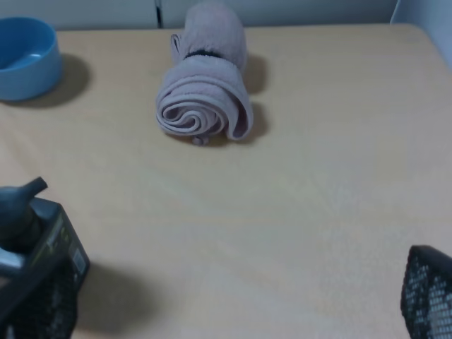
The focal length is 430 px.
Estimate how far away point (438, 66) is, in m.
0.614
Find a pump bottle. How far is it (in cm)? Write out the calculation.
Pixel: (35, 236)
Edge pixels: (23, 185), (23, 253)
Span in pixels = 253 − 185 = 68 px
Physical span ≈ 4.8 cm
Depth = focal length × physical span / span in pixels = 430 × 4.8 / 68 = 30.4 cm
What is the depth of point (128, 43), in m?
0.622
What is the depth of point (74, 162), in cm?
48.5
